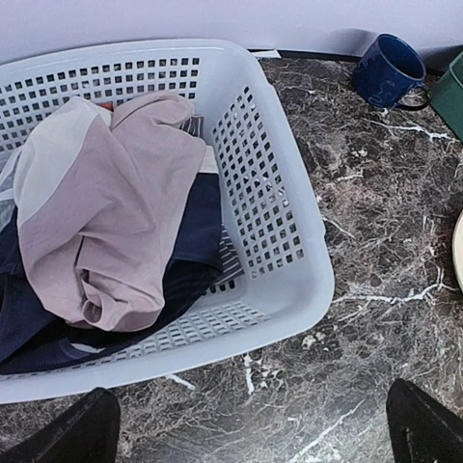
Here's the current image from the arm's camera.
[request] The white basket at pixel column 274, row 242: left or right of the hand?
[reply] right
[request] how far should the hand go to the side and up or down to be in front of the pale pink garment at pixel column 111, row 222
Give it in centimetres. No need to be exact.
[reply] left by 10 / up by 0
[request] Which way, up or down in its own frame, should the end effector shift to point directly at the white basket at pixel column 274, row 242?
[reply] down
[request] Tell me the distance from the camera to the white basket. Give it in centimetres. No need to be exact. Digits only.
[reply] 28
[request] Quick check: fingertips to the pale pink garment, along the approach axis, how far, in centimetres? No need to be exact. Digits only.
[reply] 15
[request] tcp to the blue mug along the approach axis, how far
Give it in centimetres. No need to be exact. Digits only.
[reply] 38
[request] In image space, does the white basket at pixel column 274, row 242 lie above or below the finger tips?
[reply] above
